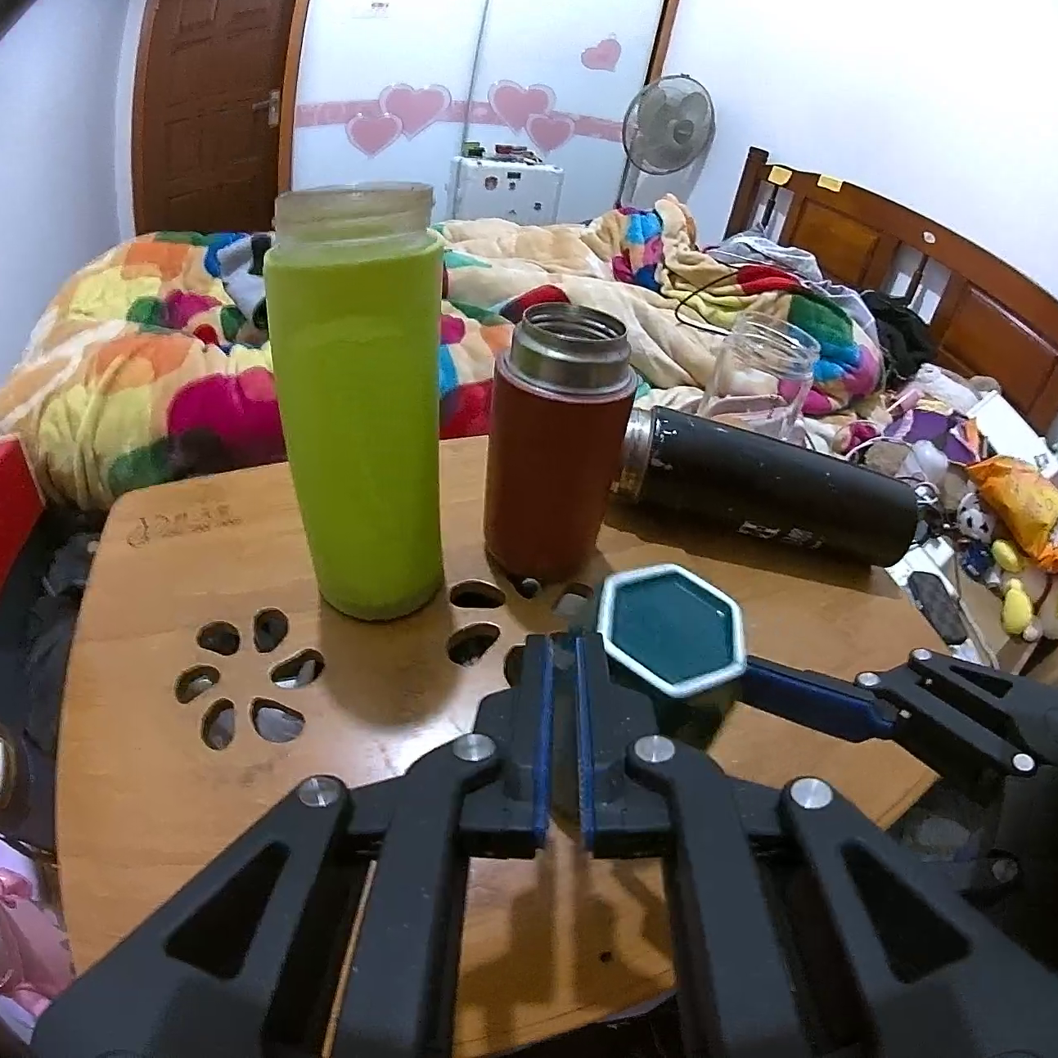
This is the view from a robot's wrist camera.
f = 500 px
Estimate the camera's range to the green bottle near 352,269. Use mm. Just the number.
117
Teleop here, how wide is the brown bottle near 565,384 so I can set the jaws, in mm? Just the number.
55
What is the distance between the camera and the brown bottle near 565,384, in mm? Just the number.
181
